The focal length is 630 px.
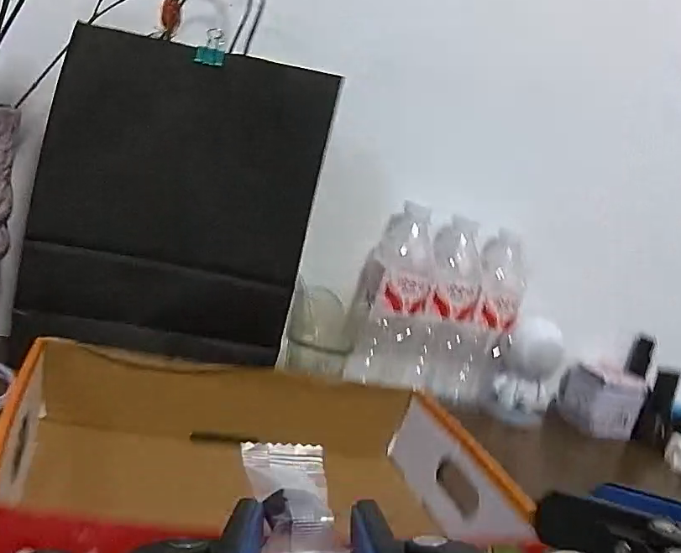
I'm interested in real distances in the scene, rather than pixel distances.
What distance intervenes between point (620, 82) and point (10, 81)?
0.746 metres

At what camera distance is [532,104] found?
74.1 cm

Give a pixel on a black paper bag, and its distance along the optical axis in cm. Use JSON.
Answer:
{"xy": [180, 201], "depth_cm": 55.0}

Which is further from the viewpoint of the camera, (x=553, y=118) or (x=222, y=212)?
(x=553, y=118)

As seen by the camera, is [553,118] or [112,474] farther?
[553,118]

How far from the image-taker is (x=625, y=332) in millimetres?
870

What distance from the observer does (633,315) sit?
2.840 feet

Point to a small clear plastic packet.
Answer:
[289, 491]

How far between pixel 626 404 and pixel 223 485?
0.609 metres

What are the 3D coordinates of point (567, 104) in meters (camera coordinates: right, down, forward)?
(0.290, -0.227, 0.753)

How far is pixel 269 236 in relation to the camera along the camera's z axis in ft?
1.875

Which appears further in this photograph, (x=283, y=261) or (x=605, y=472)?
(x=605, y=472)

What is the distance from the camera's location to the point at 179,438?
19.63 inches

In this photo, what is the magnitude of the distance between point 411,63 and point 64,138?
15.27 inches

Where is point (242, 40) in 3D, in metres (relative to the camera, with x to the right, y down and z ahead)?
(-0.101, -0.255, 0.634)

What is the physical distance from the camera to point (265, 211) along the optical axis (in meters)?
0.567

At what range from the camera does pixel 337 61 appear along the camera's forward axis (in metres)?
0.667

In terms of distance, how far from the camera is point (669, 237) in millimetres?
850

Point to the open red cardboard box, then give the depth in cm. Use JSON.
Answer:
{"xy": [112, 435], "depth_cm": 47.3}

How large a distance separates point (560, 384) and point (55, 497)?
0.707 meters
